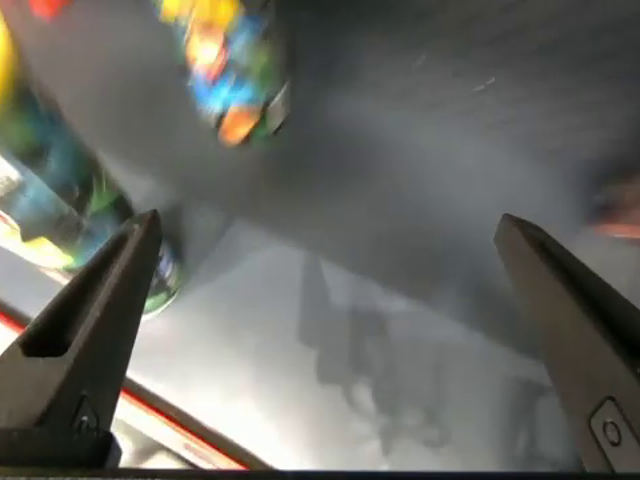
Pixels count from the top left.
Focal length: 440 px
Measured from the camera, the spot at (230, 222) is 36.8 cm away.
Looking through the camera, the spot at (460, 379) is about 31.8 cm away.
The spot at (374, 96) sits 40.9 cm from the camera.
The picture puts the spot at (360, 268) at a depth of 35.3 cm.
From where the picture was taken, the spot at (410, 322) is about 33.5 cm away.
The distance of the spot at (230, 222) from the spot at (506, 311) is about 22.5 cm.
